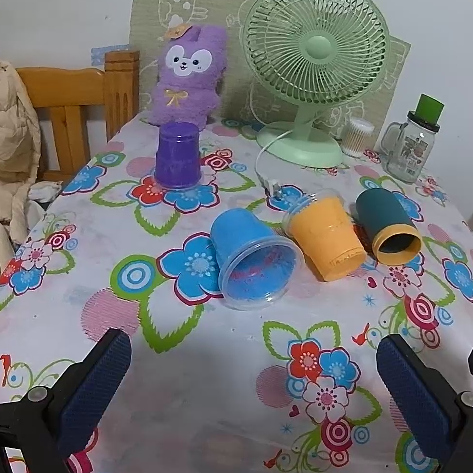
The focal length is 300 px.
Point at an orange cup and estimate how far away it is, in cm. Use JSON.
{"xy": [328, 238], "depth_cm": 29.1}
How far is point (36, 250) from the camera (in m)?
0.27
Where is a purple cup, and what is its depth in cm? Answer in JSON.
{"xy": [176, 156], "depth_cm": 35.5}
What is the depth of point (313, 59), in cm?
34.5
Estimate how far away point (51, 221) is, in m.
0.30
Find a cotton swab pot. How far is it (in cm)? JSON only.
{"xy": [358, 135], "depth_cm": 55.5}
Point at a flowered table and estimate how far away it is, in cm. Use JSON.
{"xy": [210, 373], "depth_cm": 22.1}
